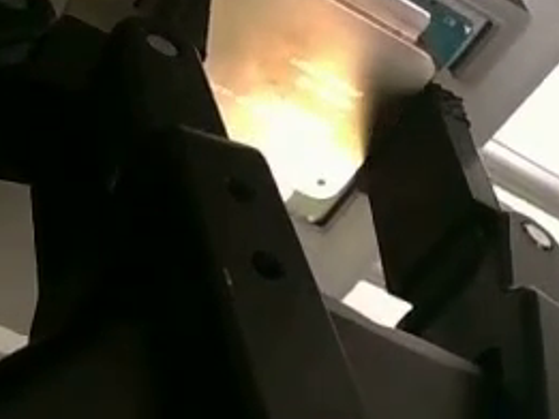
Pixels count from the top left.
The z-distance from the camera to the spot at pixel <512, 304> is 103 millimetres.
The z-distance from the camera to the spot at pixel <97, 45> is 113 millimetres.
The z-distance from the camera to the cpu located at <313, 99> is 151 millimetres.
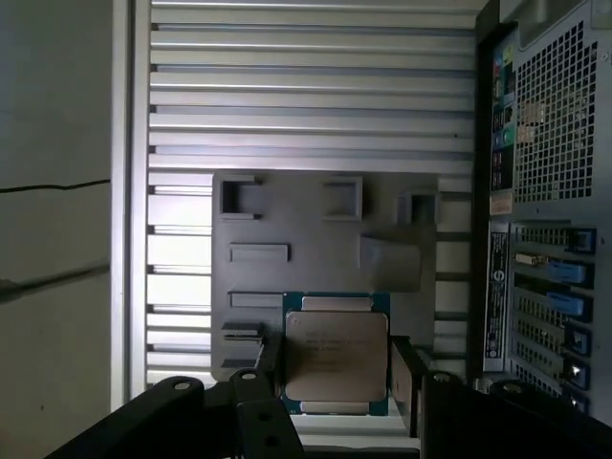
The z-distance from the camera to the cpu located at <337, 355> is 157 millimetres.
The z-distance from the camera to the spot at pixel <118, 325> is 375 millimetres.
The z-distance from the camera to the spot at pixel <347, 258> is 366 millimetres.
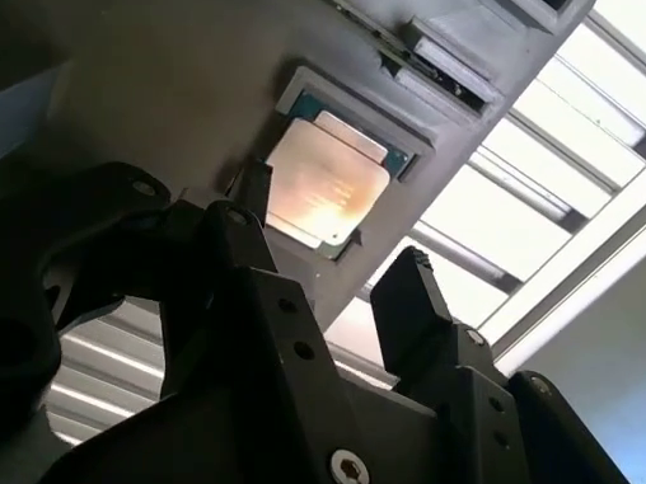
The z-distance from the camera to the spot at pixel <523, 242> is 225 millimetres.
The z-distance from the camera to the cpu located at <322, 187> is 184 millimetres.
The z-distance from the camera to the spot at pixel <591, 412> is 1554 millimetres.
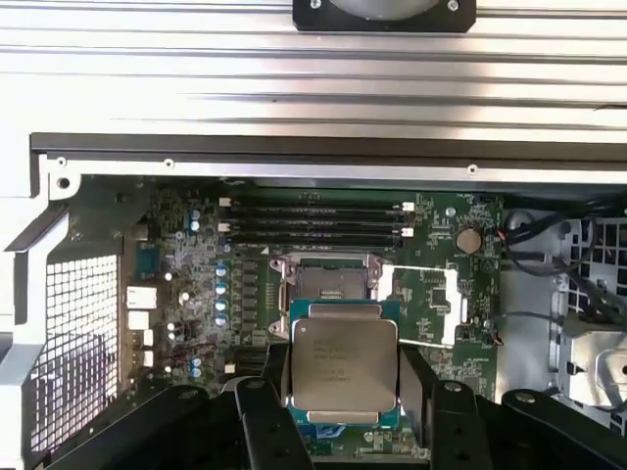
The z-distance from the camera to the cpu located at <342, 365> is 158 millimetres.
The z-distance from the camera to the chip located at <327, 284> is 326 millimetres.
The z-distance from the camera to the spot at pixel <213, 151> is 176 millimetres.
